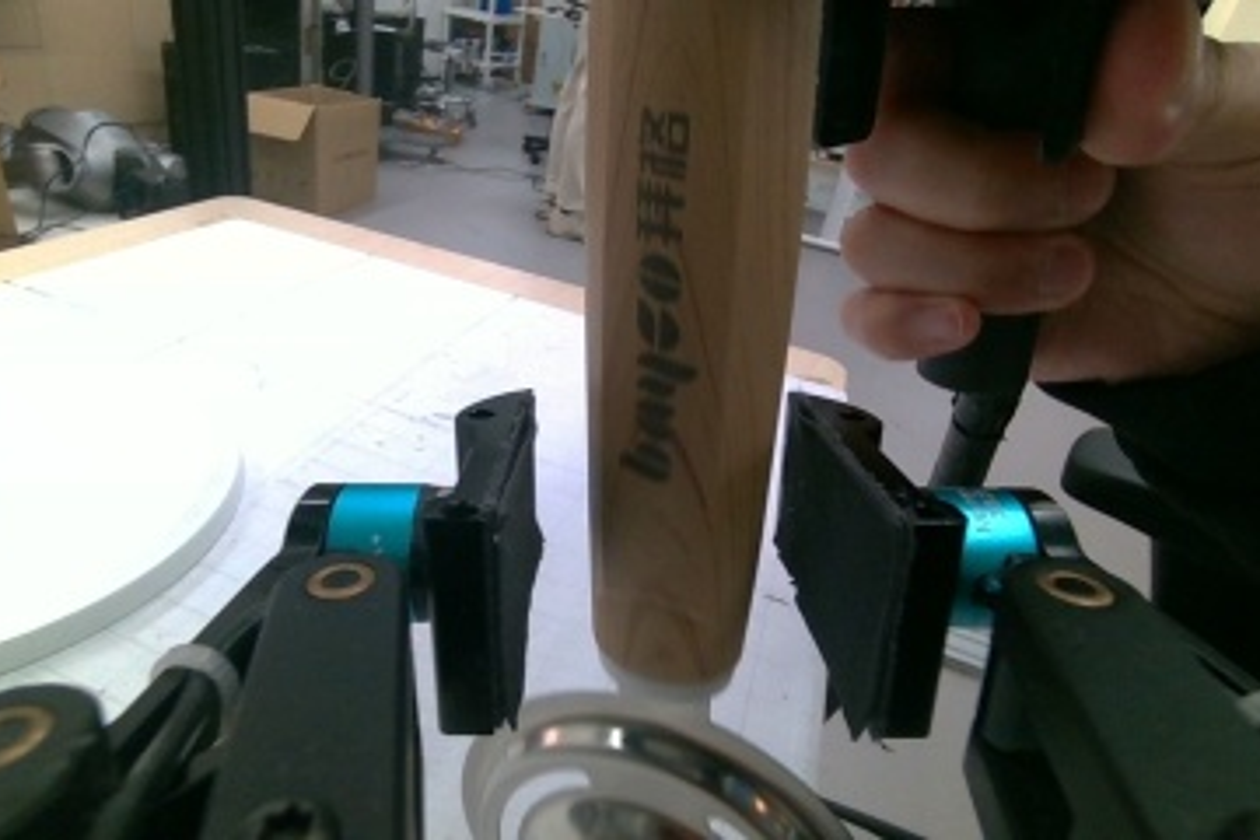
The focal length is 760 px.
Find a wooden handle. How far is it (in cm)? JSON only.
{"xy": [698, 61], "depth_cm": 7.6}
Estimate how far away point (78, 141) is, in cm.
219.0
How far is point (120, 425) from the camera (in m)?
0.34
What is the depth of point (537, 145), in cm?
382.8
